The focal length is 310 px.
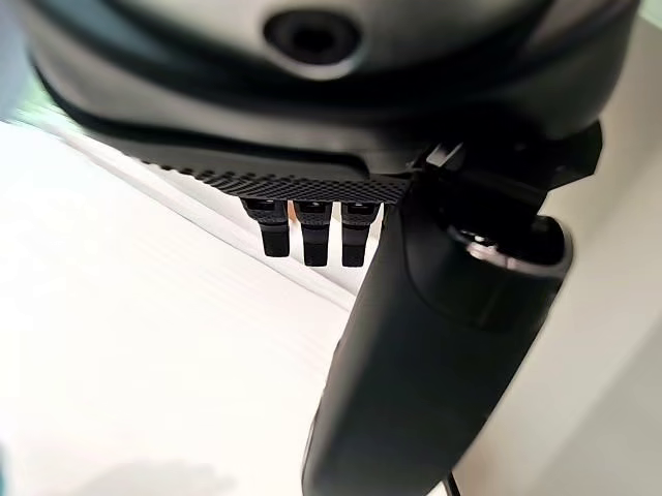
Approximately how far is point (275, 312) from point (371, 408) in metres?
0.561

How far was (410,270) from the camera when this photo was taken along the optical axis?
6.5cm

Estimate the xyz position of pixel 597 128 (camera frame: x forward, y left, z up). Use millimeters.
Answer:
(61, -49, 26)

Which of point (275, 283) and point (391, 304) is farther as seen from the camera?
point (275, 283)

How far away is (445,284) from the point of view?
0.198ft

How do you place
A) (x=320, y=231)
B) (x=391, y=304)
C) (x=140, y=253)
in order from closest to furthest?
(x=391, y=304) < (x=320, y=231) < (x=140, y=253)

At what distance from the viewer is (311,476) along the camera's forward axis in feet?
0.316

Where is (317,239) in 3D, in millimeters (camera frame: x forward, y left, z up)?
(182, 17, 12)

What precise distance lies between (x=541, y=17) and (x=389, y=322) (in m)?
0.058

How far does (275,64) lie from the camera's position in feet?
0.157

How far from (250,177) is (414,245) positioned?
40mm

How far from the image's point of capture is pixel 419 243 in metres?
0.064

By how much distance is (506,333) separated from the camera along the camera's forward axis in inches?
2.38

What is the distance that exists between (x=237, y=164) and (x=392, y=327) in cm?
4.8

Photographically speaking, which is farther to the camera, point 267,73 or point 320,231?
point 320,231

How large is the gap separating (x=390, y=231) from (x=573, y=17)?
0.145 feet

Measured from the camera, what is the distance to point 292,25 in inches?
1.71

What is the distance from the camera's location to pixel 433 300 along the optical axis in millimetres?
63

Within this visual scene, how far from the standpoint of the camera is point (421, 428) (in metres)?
0.076

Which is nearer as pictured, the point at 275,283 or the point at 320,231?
the point at 320,231

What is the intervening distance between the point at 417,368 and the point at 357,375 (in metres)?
0.016

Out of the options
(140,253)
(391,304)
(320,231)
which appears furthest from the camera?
(140,253)

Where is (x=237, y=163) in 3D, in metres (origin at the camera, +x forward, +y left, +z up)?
(0.064, 0.022, 0.020)
